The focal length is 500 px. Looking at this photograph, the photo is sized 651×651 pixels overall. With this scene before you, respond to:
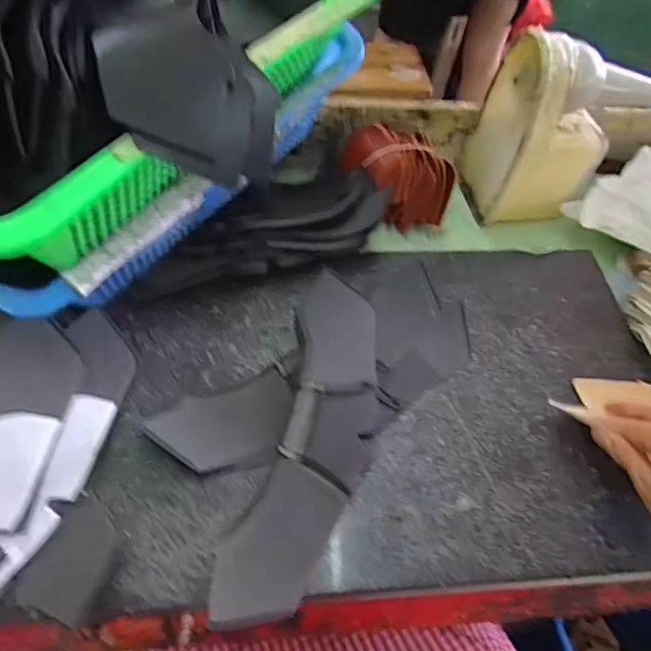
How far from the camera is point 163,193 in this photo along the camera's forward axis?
398 millimetres

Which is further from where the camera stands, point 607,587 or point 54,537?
point 607,587

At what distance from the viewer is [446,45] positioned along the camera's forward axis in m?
1.79

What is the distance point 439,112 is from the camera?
62.1 centimetres

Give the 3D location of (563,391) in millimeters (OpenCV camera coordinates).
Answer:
(227, 63, 474)

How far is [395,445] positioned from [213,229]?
0.28 m

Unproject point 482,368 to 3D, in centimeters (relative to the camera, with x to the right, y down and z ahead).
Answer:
(15.2, 4.2, 48.1)

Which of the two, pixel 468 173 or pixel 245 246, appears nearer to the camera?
pixel 245 246

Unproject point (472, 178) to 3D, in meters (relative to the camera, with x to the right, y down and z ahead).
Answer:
(0.190, -0.190, 0.643)

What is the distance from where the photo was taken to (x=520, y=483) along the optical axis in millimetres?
420

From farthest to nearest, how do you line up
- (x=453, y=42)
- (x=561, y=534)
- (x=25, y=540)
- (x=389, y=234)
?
(x=453, y=42) → (x=389, y=234) → (x=561, y=534) → (x=25, y=540)

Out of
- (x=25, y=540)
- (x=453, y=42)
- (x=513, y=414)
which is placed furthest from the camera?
(x=453, y=42)

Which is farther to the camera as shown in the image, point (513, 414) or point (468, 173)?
point (468, 173)

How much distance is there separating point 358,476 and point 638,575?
0.749 feet

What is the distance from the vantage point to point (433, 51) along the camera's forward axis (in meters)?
1.86

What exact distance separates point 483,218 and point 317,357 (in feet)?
1.02

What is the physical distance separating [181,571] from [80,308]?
252 mm

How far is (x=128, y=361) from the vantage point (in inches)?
17.88

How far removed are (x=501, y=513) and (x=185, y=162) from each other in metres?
0.36

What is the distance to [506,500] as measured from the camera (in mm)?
409

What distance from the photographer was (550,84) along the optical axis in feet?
1.62

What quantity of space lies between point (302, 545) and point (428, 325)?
23.7cm

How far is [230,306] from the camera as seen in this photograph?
0.50 m
